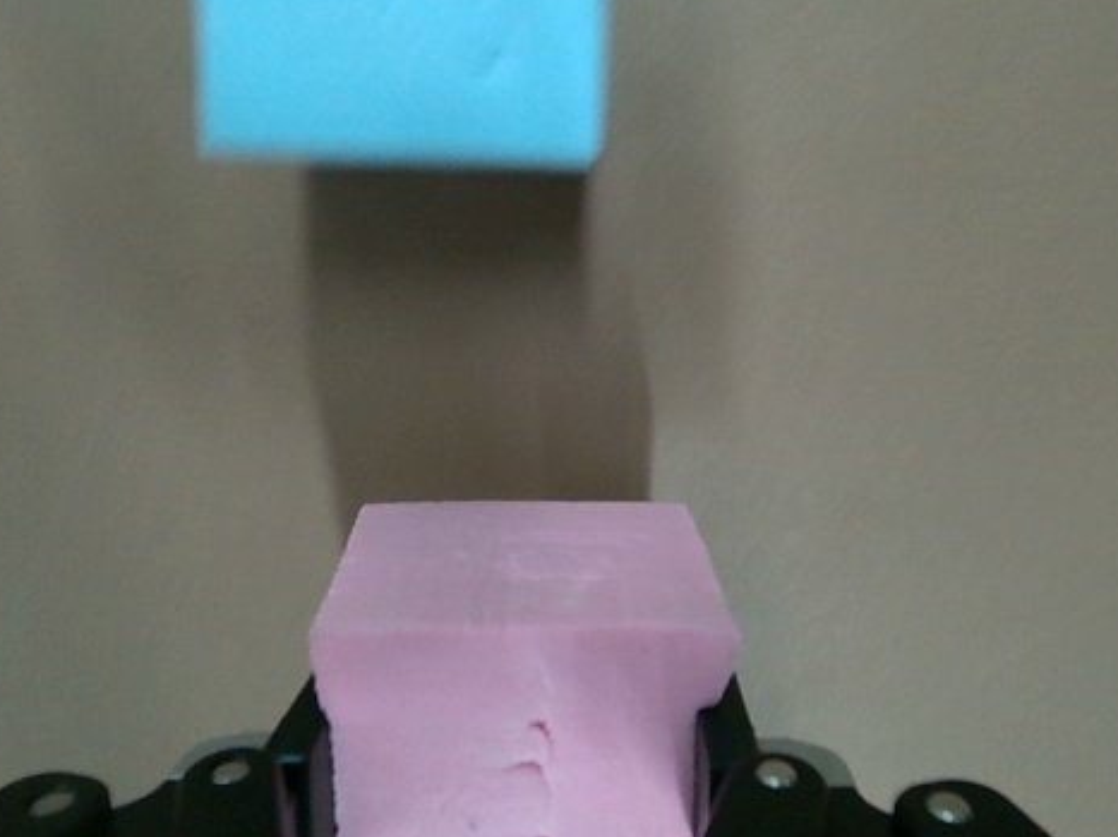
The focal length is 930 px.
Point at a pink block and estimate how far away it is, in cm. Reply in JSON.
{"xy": [521, 655], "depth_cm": 12.7}
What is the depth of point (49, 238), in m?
0.198
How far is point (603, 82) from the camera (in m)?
0.195
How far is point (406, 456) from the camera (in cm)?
20.9
